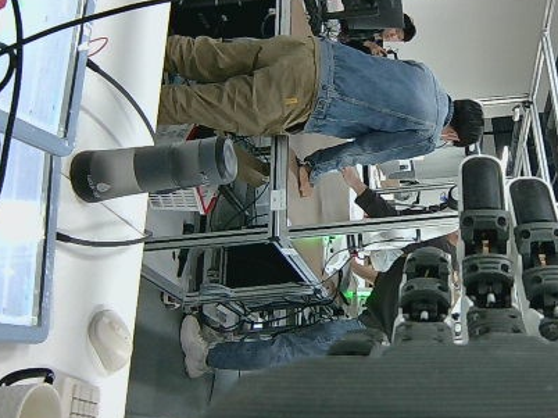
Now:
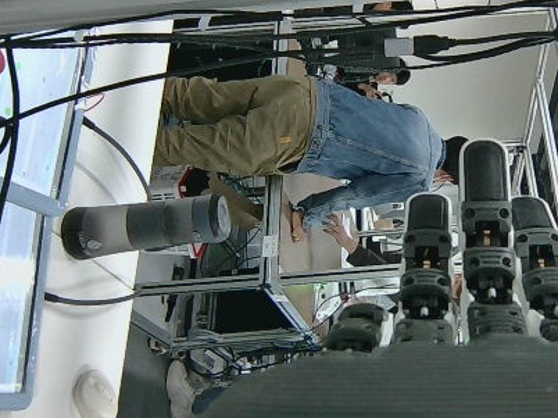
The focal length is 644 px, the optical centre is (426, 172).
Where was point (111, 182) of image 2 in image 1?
[117, 128]
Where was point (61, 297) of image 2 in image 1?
[73, 238]
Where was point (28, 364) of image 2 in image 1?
[43, 300]
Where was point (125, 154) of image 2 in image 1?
[130, 99]
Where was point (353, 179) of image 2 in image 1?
[359, 136]
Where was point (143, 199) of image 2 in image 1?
[150, 142]
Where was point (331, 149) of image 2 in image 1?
[336, 109]
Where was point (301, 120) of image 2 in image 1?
[307, 80]
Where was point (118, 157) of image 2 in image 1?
[124, 102]
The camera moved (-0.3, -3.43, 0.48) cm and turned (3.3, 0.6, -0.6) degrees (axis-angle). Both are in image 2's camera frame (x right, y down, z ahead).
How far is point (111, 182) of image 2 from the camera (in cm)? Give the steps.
Same point in image 1: (117, 128)
Lens distortion: small
With the camera's turn undone = (117, 128) rotated by (-3.3, -0.6, 0.6) degrees = (110, 162)
Disparity in y = 162 - 182 = -20 px
Pixels from centre = 162 - 172 = -10 px
Depth = (focal length * move down - pixels from centre * move ahead) / disparity = (644 * (-3.43) - (-10) * 0.48) / (-20) = (-2208.92 - (-4.8)) / (-20) = -2204.12 / (-20) = 110.2 cm
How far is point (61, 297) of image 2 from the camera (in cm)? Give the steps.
Same point in image 1: (73, 238)
Lens distortion: small
With the camera's turn undone = (73, 238) rotated by (-3.3, -0.6, 0.6) degrees = (61, 272)
Disparity in y = 272 - 297 = -25 px
Pixels from centre = 272 - 172 = 100 px
Depth = (focal length * move down - pixels from centre * move ahead) / disparity = (644 * (-3.43) - 100 * 0.48) / (-25) = (-2208.92 - 48) / (-25) = -2256.92 / (-25) = 90.3 cm
